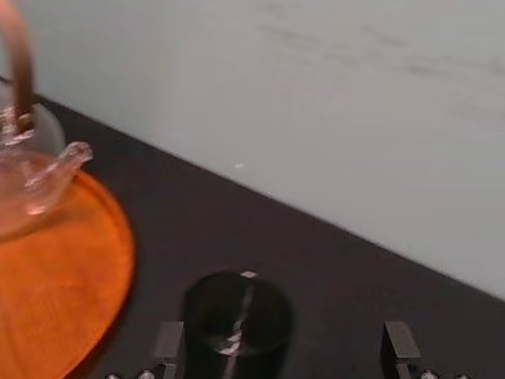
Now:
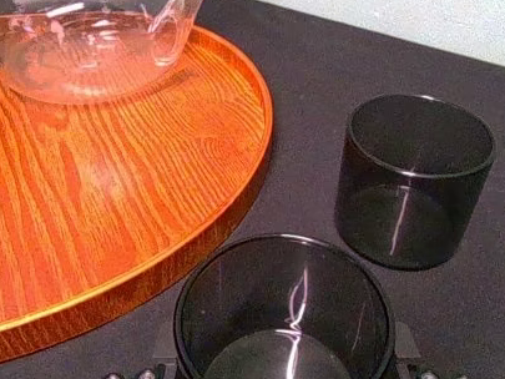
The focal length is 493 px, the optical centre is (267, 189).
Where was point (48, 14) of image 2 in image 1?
out of view
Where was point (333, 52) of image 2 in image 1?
[197, 201]
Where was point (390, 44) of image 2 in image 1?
[247, 196]
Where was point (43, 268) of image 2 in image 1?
out of view
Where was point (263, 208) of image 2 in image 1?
[112, 359]
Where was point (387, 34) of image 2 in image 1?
[247, 184]
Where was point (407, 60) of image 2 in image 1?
[258, 213]
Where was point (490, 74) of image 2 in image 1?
[323, 232]
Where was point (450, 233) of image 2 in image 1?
out of view
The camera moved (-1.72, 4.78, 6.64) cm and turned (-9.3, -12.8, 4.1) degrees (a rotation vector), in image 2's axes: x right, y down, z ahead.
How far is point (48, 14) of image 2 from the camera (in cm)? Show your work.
Same point in image 1: out of view, so can't triangulate
Depth ≈ 29.3 cm
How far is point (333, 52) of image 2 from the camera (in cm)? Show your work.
Same point in image 1: (197, 201)
Lens distortion: small
Corrected for the turn = (197, 201) rotated by (9.3, 12.8, -4.1) degrees = (306, 121)
Disparity in y = 121 − 52 = 69 px
Pixels from centre = 121 − 189 = -68 px
Depth = (focal length × move down − pixels from centre × move ahead) ÷ disparity = (493 × 4.78 − (-68) × 6.64) ÷ 69 = (2356.54 − (-451.52)) ÷ 69 = 2808.06 ÷ 69 = 40.7 cm
